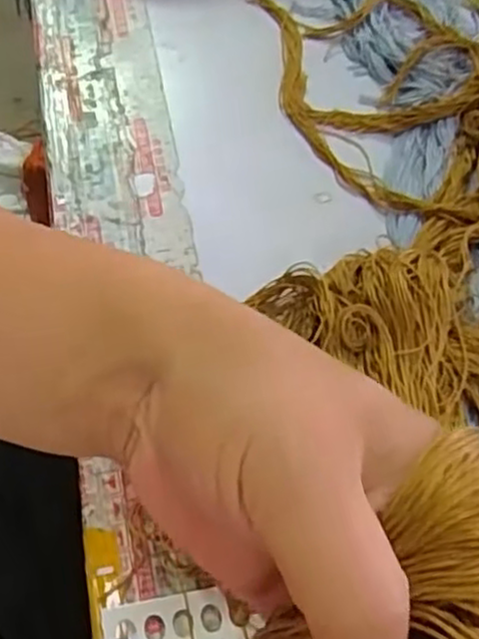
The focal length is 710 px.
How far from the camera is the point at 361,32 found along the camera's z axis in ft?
1.675

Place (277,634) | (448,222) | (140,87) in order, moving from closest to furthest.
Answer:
(277,634) → (448,222) → (140,87)

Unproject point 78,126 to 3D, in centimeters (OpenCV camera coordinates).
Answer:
(-10.6, -12.6, 46.7)

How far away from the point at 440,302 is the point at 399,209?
85 millimetres

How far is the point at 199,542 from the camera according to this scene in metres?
0.202

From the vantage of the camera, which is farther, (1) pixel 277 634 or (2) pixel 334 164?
(2) pixel 334 164

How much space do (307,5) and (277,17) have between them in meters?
0.026

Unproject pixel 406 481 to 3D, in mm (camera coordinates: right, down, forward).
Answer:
(38, 37, 164)

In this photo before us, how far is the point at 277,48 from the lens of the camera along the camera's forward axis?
0.511 m

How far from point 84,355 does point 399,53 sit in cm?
39.6

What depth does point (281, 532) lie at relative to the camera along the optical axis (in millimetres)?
146

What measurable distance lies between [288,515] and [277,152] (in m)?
0.355

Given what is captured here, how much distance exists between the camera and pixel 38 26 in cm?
50.7

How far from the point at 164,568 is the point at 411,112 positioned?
324mm

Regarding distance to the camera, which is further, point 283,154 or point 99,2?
point 99,2

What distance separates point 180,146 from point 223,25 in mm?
119

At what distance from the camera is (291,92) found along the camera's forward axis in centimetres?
48.9

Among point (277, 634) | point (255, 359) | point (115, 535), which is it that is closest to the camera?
point (255, 359)

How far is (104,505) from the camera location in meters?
0.358

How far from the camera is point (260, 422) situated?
6.29 inches

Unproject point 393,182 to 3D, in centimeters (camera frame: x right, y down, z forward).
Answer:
(9.7, -8.7, 46.3)

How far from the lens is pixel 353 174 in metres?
0.467

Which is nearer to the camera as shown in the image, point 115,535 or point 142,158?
point 115,535
